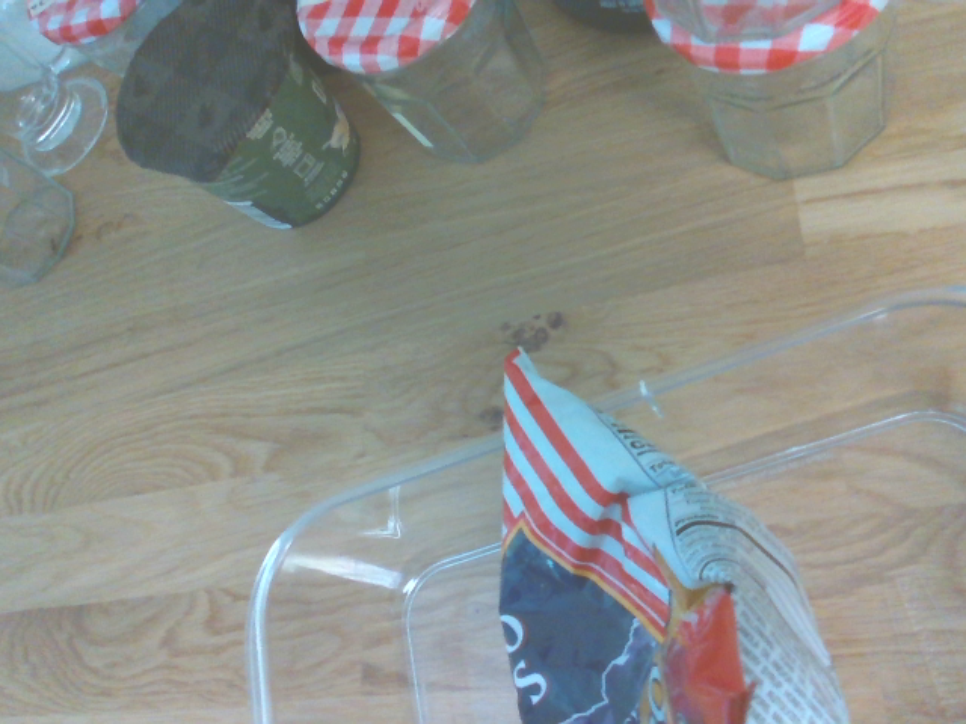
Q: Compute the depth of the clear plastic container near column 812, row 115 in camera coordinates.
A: about 12.7 inches
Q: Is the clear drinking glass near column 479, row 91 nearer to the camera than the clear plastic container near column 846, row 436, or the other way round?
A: the clear plastic container
